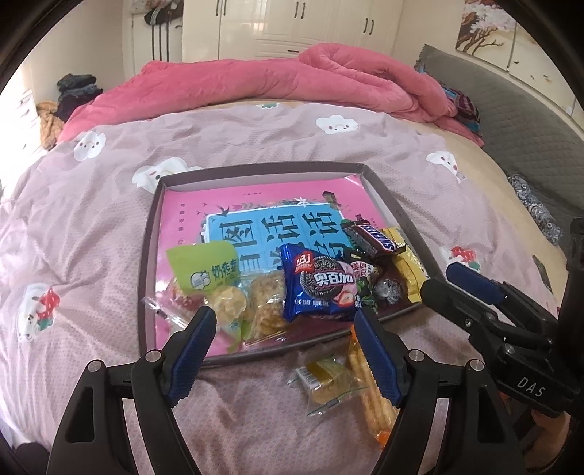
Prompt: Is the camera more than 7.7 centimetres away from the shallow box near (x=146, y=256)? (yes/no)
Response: yes

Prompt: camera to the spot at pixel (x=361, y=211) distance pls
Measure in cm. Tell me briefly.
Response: Roughly 29.0 centimetres from the viewpoint.

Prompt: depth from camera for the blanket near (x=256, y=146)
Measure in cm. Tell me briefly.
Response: Depth: 35.1 centimetres.

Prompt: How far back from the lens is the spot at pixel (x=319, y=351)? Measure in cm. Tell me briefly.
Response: It's roughly 17.9 centimetres from the lens.

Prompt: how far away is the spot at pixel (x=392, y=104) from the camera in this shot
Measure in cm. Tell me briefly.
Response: About 65.1 centimetres.

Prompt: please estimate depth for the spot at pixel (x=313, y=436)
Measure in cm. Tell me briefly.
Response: About 13.4 centimetres from the camera.

